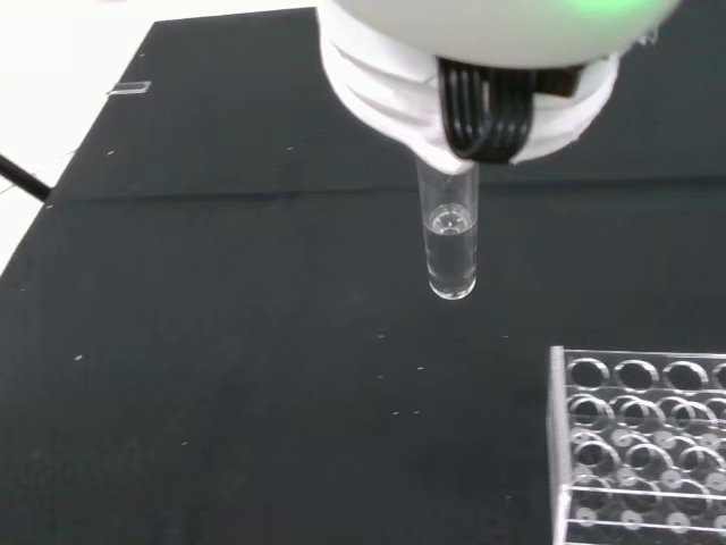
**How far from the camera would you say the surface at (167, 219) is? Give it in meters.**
Around 0.610 m.

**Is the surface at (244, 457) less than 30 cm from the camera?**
No.

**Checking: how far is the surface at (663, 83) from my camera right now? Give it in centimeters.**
Around 63.9 cm.

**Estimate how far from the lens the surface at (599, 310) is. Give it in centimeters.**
Around 48.2 cm.

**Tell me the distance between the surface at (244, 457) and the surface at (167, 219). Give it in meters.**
Around 0.253 m.

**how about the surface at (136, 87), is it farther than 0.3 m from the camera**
Yes.

